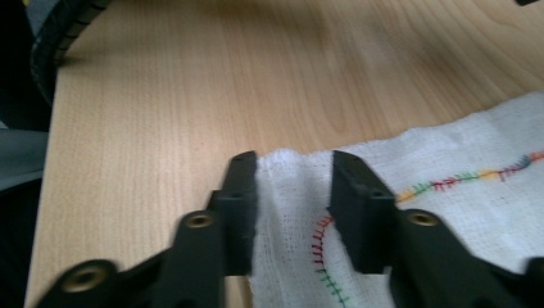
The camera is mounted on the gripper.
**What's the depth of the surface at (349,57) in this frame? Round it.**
15 centimetres

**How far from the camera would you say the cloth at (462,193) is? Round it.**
10 centimetres

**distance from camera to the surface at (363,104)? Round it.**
14 centimetres

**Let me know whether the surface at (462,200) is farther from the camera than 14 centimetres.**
no

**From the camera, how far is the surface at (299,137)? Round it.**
13 centimetres

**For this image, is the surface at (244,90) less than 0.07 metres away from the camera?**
no

